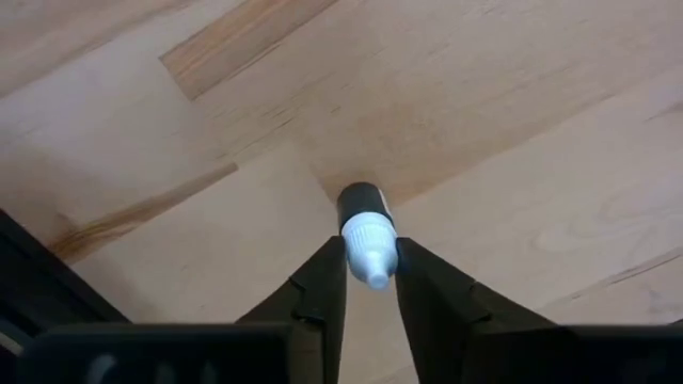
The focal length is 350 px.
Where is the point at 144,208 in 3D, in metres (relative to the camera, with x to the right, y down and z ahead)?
(-0.074, 0.005, 0.127)

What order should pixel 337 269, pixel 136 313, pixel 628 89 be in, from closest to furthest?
1. pixel 337 269
2. pixel 628 89
3. pixel 136 313

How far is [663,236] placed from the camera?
6.07 inches

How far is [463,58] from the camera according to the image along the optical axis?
0.375ft

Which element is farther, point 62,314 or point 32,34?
point 62,314

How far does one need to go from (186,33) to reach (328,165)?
0.201 ft

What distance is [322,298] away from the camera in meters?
0.067

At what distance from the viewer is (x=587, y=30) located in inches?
4.49

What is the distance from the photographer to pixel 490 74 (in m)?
0.117

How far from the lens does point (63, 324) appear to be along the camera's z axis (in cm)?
12.7

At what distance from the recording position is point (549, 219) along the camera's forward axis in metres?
0.146

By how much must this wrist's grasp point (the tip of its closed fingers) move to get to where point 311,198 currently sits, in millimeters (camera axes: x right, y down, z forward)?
(-23, -18, 22)

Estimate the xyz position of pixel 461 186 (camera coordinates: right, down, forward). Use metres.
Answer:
(0.046, -0.004, 0.135)

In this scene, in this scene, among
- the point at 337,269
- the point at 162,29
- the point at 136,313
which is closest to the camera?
the point at 337,269

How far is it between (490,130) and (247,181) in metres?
0.091

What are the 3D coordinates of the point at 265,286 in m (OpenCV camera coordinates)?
(-0.034, 0.039, 0.146)

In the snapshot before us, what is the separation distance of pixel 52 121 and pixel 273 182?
0.241ft

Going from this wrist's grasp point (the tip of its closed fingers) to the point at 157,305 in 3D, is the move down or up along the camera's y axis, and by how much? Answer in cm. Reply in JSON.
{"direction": "down", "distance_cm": 2.8}

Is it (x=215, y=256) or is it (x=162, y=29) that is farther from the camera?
(x=215, y=256)

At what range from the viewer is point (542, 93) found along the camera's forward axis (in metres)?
0.122

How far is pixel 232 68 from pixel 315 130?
0.033 metres

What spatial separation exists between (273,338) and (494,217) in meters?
0.128

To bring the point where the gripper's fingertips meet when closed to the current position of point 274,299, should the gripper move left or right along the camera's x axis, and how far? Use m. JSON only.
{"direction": "left", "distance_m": 0.023}

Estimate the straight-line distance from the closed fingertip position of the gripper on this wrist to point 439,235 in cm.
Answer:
4.5

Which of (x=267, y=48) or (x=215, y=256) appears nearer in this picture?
(x=267, y=48)

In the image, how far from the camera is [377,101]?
0.118m

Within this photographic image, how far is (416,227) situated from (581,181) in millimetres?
69
